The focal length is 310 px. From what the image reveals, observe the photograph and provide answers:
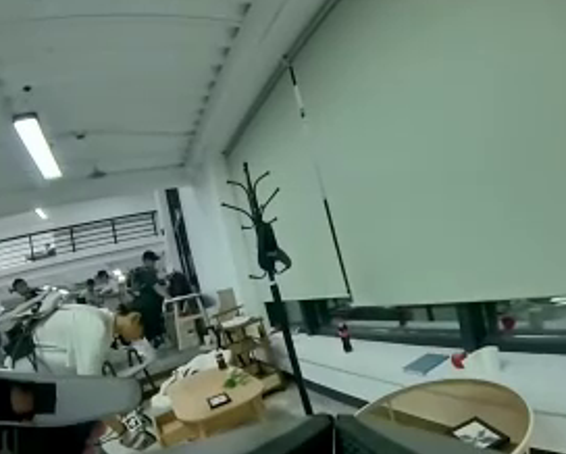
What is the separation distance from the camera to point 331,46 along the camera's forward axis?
1856 millimetres

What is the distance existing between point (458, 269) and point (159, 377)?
356.0cm

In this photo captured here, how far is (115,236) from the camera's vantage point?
18.444 ft

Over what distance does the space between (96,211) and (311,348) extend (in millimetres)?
5087

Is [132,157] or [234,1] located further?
[132,157]

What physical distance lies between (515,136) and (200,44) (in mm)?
2354

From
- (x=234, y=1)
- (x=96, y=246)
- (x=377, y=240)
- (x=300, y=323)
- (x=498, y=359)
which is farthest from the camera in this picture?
(x=96, y=246)

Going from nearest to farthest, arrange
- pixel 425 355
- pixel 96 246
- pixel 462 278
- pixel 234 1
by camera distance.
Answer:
pixel 462 278, pixel 425 355, pixel 234 1, pixel 96 246

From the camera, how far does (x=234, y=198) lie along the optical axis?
3725 millimetres

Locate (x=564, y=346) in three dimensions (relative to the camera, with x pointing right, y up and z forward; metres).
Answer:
(1.148, -0.475, 0.914)

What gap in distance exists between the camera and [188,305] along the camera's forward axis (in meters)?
4.668

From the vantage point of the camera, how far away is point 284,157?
2575mm

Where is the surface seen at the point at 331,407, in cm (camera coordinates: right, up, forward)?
(31.8, -129.1, 201.6)

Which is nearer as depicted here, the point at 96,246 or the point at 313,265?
the point at 313,265

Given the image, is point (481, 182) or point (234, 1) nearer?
point (481, 182)

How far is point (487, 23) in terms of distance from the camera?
3.250 feet

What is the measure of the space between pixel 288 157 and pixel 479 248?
1677 millimetres

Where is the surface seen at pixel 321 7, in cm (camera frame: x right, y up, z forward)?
(19.9, 143.1, 186.0)

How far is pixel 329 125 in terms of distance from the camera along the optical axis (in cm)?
198.3

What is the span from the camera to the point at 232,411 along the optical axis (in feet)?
4.675

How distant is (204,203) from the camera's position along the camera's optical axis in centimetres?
415.6

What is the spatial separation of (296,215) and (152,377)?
8.543ft

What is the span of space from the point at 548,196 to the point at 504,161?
222 millimetres
